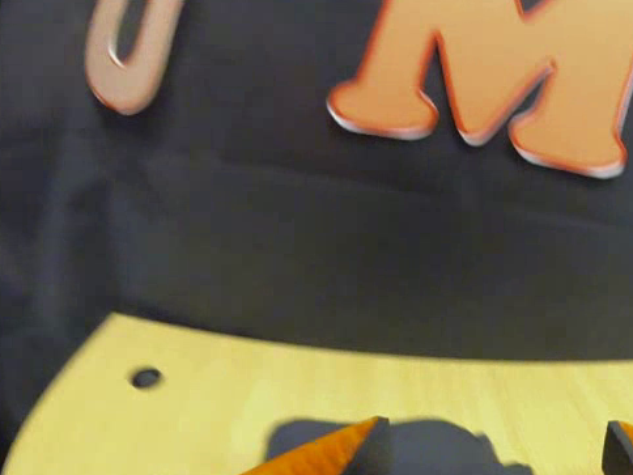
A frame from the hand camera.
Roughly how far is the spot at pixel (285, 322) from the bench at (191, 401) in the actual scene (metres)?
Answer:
Around 0.227 m.
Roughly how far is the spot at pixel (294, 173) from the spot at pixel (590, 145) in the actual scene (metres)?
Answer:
Around 0.387 m.
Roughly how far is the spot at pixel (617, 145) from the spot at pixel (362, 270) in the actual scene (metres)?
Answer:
Around 0.408 m.
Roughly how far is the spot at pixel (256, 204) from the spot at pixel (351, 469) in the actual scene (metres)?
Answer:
Around 0.523 m.
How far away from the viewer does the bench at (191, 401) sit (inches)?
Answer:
It's about 22.9 in away.
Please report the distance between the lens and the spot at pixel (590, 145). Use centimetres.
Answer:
The camera is 41.9 cm from the spot at pixel (590, 145).
